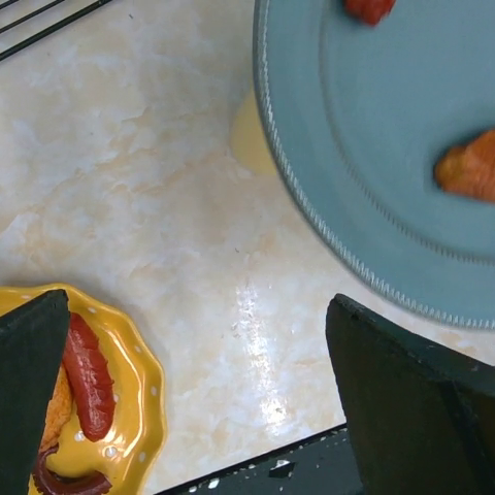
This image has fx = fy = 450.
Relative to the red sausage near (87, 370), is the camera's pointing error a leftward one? No
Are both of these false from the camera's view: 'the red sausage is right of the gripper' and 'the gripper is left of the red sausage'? Yes
